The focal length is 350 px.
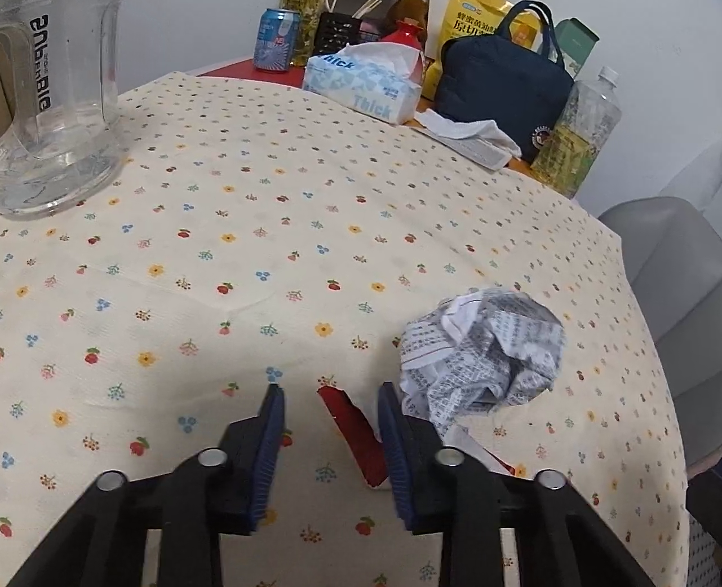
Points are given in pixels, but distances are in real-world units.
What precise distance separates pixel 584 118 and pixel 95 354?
1.928 feet

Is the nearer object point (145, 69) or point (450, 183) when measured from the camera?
point (450, 183)

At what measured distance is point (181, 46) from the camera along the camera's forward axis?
0.703 metres

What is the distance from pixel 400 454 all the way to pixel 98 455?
0.352 ft

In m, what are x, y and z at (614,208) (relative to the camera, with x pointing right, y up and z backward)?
(0.486, 0.163, -0.515)

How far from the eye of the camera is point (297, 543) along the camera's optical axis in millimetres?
95

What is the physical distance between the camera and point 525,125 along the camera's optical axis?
478 mm

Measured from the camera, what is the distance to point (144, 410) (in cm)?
10.8

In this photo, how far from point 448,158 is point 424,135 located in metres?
0.056

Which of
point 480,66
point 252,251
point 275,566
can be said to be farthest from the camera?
point 480,66

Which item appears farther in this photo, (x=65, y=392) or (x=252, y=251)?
(x=252, y=251)

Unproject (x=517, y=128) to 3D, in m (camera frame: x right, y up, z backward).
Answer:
(0.262, 0.271, -0.484)

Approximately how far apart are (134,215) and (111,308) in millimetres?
72

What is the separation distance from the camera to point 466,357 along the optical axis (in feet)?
0.372

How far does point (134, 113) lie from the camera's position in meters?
0.268

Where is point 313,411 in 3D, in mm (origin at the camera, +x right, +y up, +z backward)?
(-18, -47, -132)

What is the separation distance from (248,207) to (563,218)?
0.383 meters

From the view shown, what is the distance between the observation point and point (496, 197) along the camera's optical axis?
13.56 inches

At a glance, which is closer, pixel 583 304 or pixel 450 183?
pixel 583 304

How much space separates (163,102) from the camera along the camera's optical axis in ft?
0.973

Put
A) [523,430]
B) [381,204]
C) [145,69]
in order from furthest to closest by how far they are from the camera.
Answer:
[145,69] → [381,204] → [523,430]

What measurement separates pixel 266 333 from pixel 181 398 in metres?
0.048

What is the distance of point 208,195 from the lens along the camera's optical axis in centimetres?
20.4
